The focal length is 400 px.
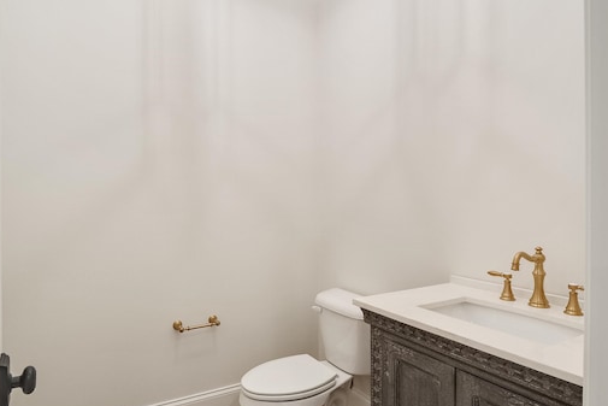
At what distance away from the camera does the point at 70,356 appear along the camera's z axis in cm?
187

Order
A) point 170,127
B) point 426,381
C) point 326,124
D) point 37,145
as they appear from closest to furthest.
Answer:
point 426,381 → point 37,145 → point 170,127 → point 326,124

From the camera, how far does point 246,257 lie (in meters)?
2.36

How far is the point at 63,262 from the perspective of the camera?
72.9 inches

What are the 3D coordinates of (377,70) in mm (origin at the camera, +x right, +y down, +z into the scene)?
(377, -690, 2119)

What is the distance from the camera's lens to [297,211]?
254cm

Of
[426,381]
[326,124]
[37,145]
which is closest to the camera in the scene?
[426,381]

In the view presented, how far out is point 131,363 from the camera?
6.63 feet

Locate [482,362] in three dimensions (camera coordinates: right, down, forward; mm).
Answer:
(457, 410, 1077)

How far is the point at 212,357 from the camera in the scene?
2.24m

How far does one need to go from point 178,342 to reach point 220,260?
0.49 metres

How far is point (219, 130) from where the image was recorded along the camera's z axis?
2.25 m

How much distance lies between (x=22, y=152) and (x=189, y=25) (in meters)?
1.07

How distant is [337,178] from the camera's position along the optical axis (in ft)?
7.96

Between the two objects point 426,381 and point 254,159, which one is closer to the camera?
point 426,381

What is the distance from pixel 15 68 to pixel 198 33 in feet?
2.98

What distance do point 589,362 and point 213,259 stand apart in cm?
202

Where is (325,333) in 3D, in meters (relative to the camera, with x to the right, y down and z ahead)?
(0.11, 0.68, 2.12)

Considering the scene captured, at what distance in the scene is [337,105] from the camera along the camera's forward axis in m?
2.41

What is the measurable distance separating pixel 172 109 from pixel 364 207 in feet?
3.83

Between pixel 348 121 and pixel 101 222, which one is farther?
pixel 348 121

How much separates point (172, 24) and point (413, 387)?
2.03m

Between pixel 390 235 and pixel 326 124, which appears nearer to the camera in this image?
pixel 390 235
